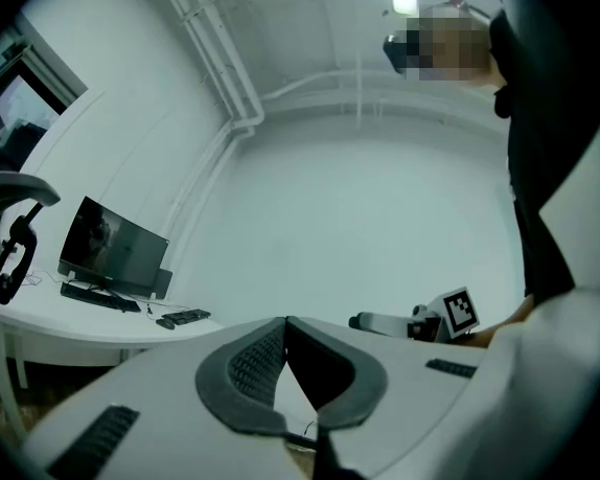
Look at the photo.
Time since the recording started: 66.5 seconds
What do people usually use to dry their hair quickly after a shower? A hair dryer
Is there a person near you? Yes, a person in dark clothes is on the right side of your view.
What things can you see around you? I can see a monitor, keyboards, white tables, white pipes along the wall and ceiling, a person in dark clothes, and a device with a black-and-white square marker.
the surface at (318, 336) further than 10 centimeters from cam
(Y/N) N
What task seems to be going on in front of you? It isn't clear, but a person beside the table seems to be handling a device with a square marker on it while your gripper holds nothing visible.
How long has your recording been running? 66.5 seconds
